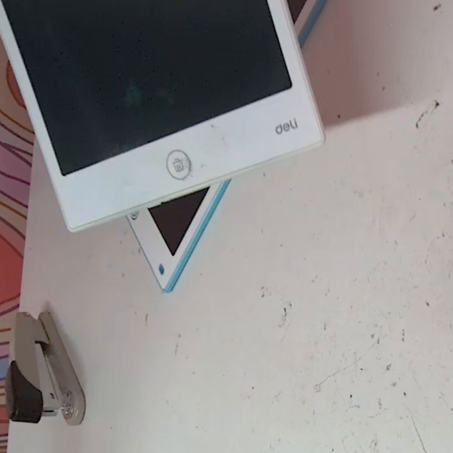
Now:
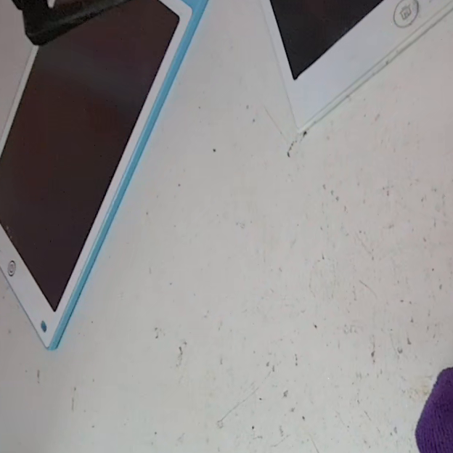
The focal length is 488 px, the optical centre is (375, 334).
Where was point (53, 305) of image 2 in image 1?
[171, 250]
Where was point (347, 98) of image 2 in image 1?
out of view
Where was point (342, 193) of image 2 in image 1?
out of view
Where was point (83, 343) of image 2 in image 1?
[190, 293]
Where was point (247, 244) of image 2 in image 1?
[364, 213]
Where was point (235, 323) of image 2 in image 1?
[344, 290]
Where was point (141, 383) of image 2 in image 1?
[244, 338]
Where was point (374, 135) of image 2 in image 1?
out of view
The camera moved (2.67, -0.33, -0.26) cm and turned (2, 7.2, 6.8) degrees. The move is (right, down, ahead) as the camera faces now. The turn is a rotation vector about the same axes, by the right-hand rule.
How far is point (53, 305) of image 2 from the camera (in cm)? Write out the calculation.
In image 1: (171, 250)
Lens distortion: small, but non-square pixels can throw off triangulation
Estimated depth ≈ 39.9 cm
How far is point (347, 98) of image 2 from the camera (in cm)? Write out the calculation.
In image 1: out of view, so can't triangulate
Estimated depth ≈ 26.7 cm
